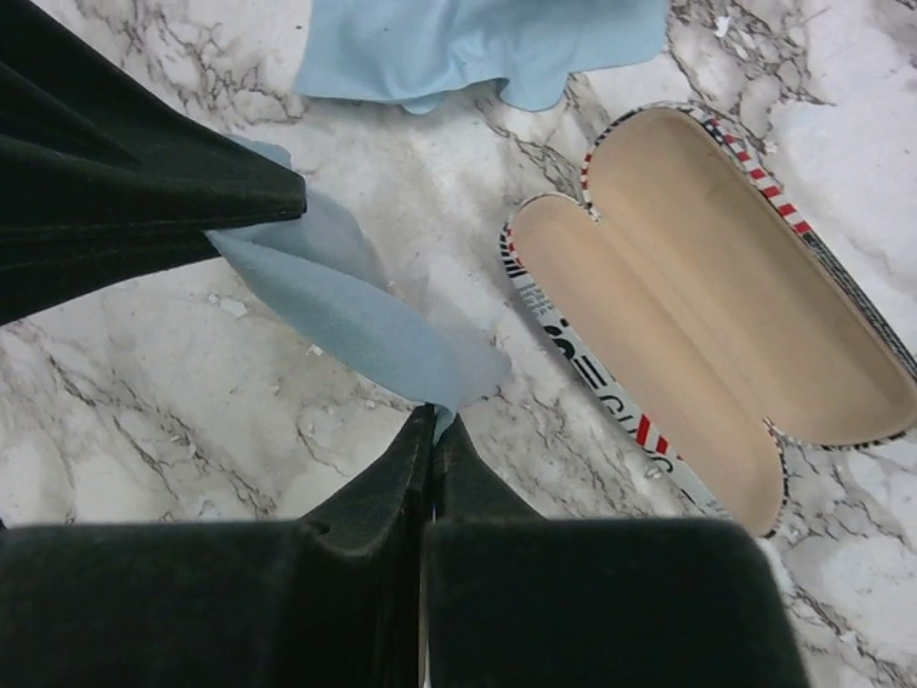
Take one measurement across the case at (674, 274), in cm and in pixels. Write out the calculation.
Physical span ~ 15.6 cm
Opposite edges: (584, 159), (808, 445)
Span in pixels = sqrt((808 - 584)**2 + (445 - 159)**2) = 363 px
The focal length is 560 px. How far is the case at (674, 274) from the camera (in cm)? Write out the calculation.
Depth = focal length * physical span / span in pixels = 560 * 15.6 / 363 = 24.1 cm
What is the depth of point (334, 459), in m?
0.258
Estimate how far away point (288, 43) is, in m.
0.243
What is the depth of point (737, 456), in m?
0.247
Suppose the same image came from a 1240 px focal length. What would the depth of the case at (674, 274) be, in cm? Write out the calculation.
Depth = focal length * physical span / span in pixels = 1240 * 15.6 / 363 = 53.3 cm
